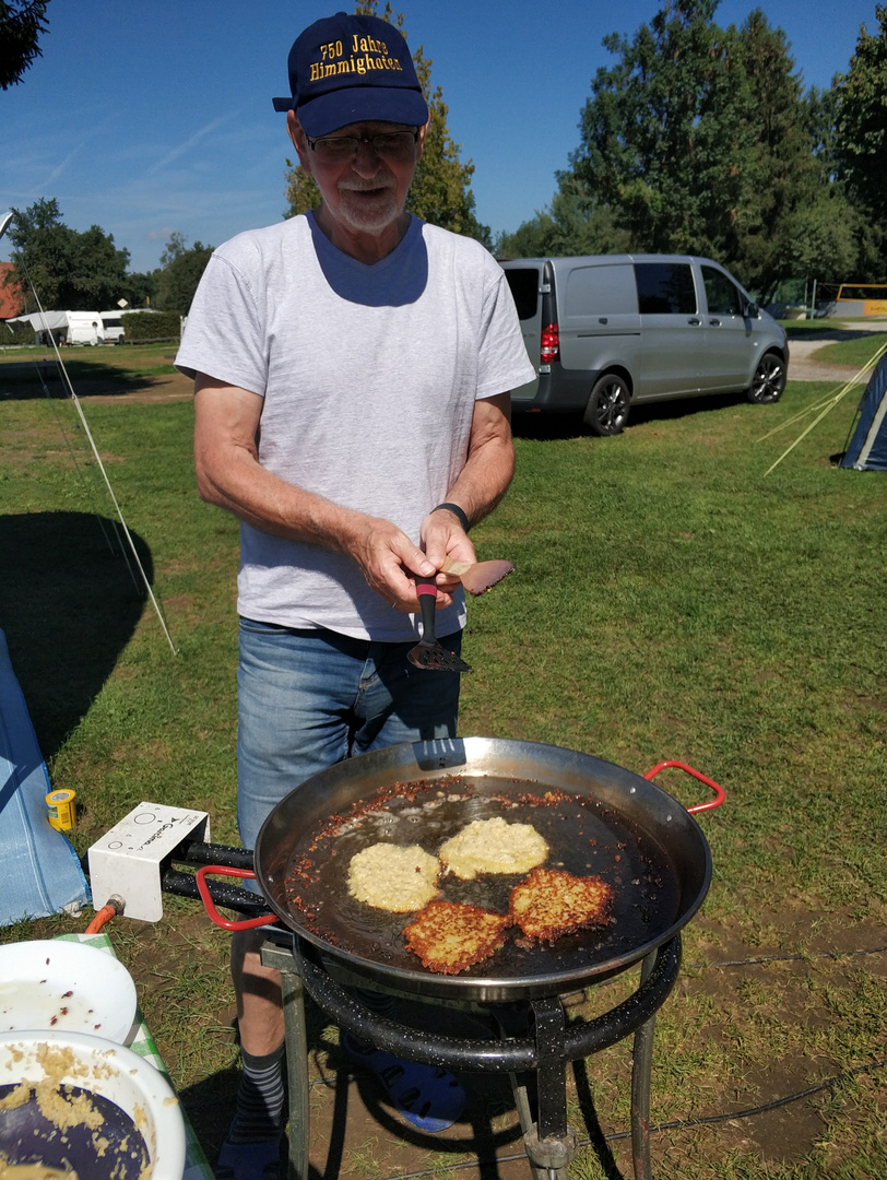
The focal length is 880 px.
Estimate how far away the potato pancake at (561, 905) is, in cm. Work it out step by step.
Edge pixels: (509, 903), (612, 903)
Real size ≈ 18.6 cm
Size in pixels = 612 − 509 = 103 px
Depth = focal length × real size ÷ size in pixels = 880 × 18.6 ÷ 103 = 158.9 cm
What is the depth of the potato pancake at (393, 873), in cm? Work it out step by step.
Edge pixels: (347, 876), (438, 876)
Real size ≈ 17.4 cm
Size in pixels = 438 − 347 = 91 px
Depth = focal length × real size ÷ size in pixels = 880 × 17.4 ÷ 91 = 168.3 cm
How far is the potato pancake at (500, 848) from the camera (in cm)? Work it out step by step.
Edge pixels: (439, 857), (547, 844)
Real size ≈ 21.9 cm
Size in pixels = √((547 − 439)² + (857 − 844)²) = 109 px
Depth = focal length × real size ÷ size in pixels = 880 × 21.9 ÷ 109 = 176.8 cm
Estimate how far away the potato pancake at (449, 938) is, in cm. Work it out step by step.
Edge pixels: (402, 933), (505, 933)
Real size ≈ 17.9 cm
Size in pixels = 505 − 402 = 103 px
Depth = focal length × real size ÷ size in pixels = 880 × 17.9 ÷ 103 = 152.9 cm
